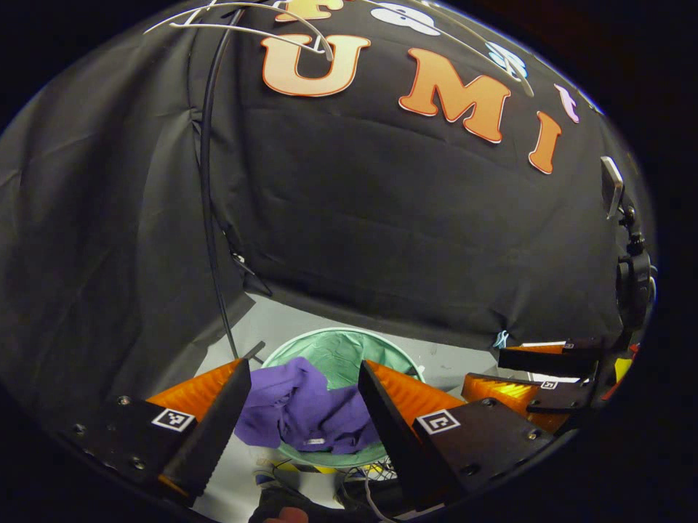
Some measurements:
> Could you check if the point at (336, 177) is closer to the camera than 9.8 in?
Nope.
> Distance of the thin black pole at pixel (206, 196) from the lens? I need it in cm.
28.8 cm.
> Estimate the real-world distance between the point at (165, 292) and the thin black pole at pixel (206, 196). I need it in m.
0.463 m.
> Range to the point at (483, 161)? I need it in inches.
20.3 in.
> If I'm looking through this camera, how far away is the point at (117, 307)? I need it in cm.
35.7 cm.
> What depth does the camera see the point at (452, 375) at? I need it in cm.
86.4 cm.
